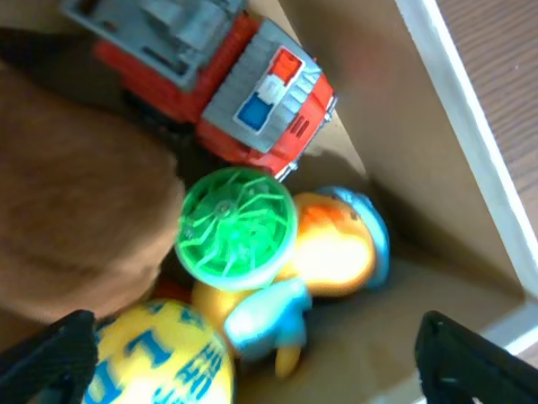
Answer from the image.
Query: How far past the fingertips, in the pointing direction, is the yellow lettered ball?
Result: ~14 mm.
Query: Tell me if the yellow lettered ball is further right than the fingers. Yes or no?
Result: No.
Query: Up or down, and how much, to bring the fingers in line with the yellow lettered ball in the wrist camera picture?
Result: 27 mm down.
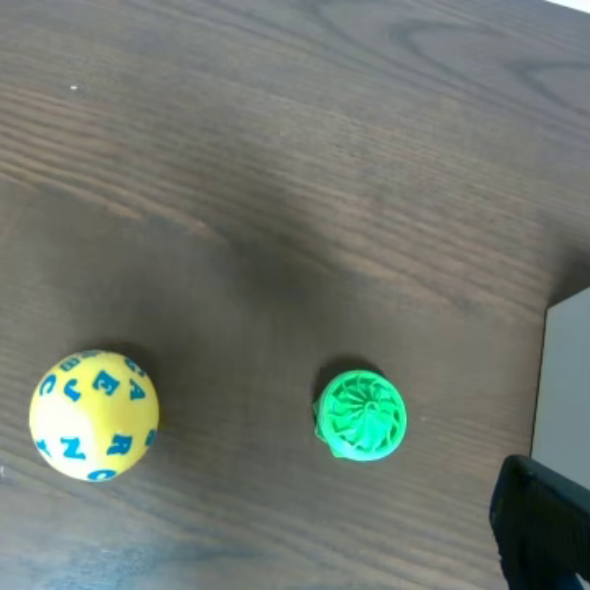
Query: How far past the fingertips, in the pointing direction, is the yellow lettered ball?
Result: ~134 mm.
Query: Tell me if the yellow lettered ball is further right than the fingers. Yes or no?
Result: No.
